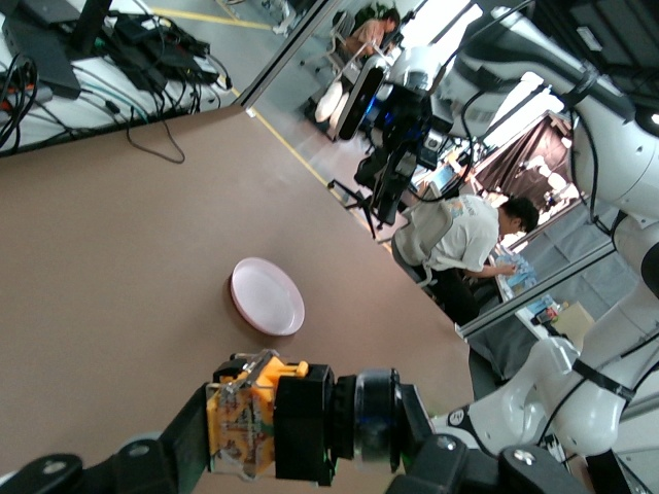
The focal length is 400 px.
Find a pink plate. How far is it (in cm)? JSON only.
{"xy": [266, 295], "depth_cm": 85.2}
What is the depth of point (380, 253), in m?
1.464
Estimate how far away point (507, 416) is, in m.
0.830
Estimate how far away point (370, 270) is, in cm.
131.9
